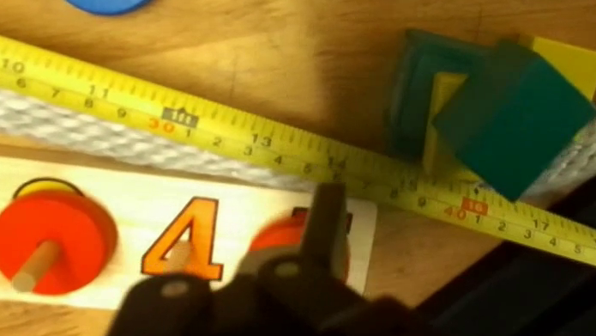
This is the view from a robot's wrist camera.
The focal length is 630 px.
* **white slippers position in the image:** not in view
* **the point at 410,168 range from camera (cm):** 21
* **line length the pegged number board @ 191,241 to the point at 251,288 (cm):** 12
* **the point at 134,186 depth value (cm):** 23
